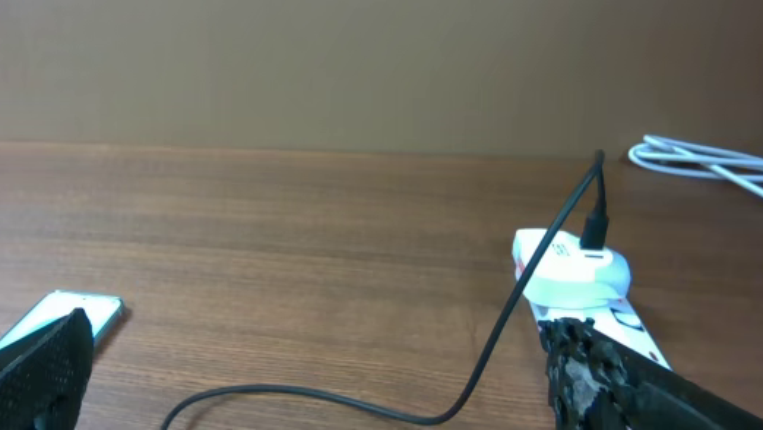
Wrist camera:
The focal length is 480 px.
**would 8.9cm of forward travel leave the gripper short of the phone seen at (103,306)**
yes

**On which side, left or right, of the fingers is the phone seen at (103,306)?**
Easy: left.

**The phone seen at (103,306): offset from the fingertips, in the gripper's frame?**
Shift 16.7cm to the left, 17.5cm down and 20.8cm forward.

